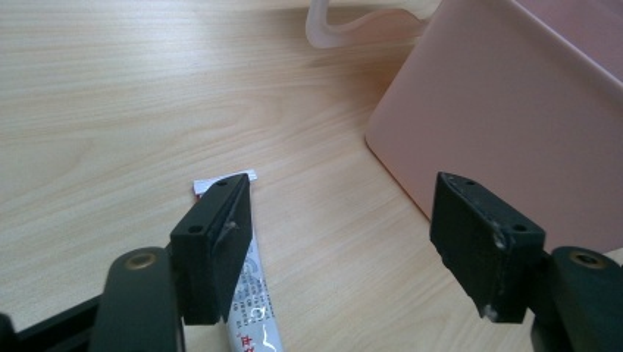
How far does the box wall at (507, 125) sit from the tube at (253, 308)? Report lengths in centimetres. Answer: ~14.9 cm
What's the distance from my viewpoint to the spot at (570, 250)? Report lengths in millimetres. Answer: ~66 mm
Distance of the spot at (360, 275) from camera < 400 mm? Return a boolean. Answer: true
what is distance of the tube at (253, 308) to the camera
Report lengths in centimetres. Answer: ~13.7 cm
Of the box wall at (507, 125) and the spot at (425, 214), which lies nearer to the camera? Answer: the box wall at (507, 125)
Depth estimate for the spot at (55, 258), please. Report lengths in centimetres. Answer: ~13.7 cm
